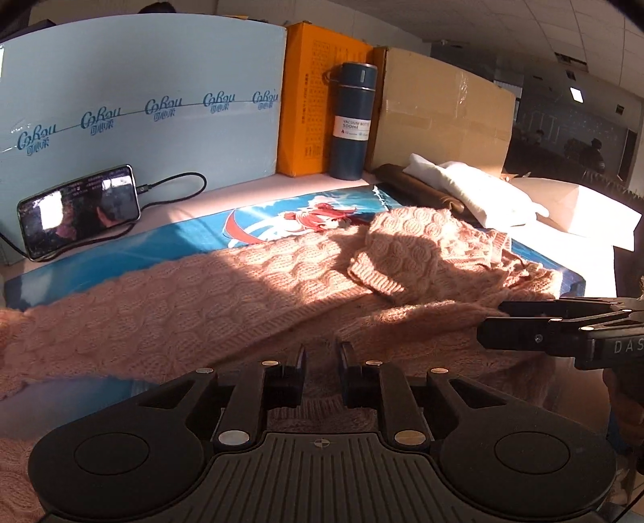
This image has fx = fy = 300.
[request] In terms of distance from the camera, by what margin does pixel (377, 87) exceed pixel (117, 194)?
[reply] 0.219 meters
[request] Is pixel (349, 445) nearer to the camera than pixel (425, 32), or the other way round?
[reply] pixel (349, 445)
[request] dist pixel (349, 445) to pixel (117, 194)?
[reply] 0.384 meters
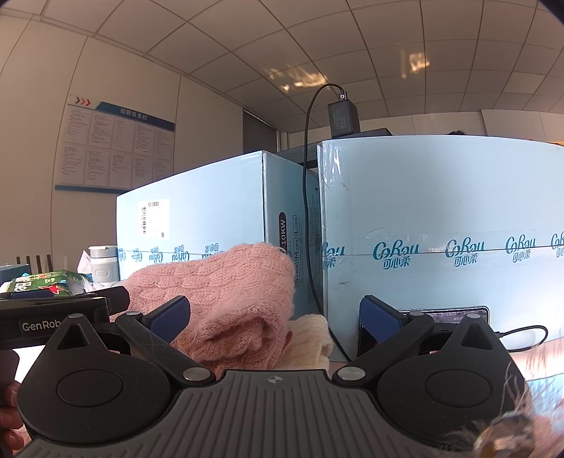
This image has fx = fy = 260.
[request] In terms of distance from the camera, by what margin does pixel (302, 83) exceed pixel (117, 293)?
[reply] 2.666 meters
[request] Is pixel (339, 78) nearer to the camera than pixel (198, 192), or the other way round?
[reply] pixel (198, 192)
[request] dist pixel (462, 199) to pixel (302, 83)?
[reply] 3.156 meters
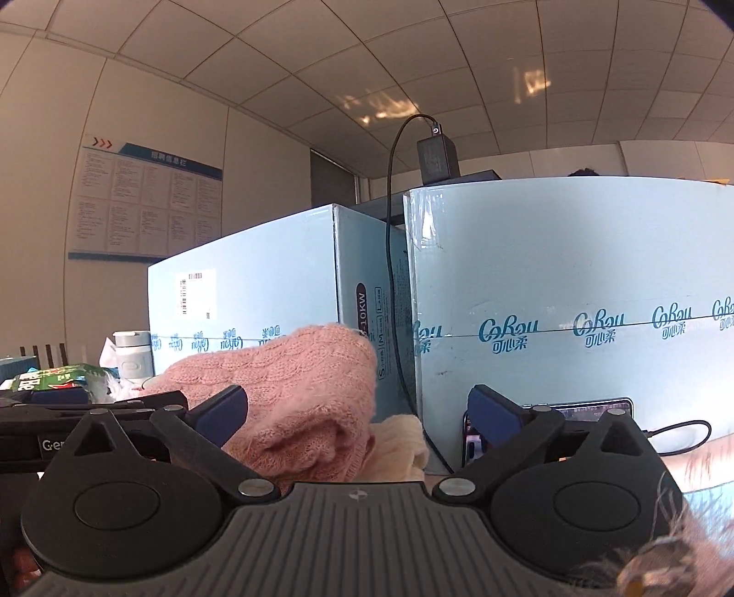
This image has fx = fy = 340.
[request] In terms of distance from the camera, by what margin does pixel (168, 147) exceed pixel (443, 538)?
[reply] 1.955 meters
[request] Is pixel (420, 374) nearer to the camera than pixel (301, 87), or the other way round?
[reply] pixel (420, 374)
[request] dist pixel (420, 374) to pixel (301, 87)?
[reply] 2.799 meters
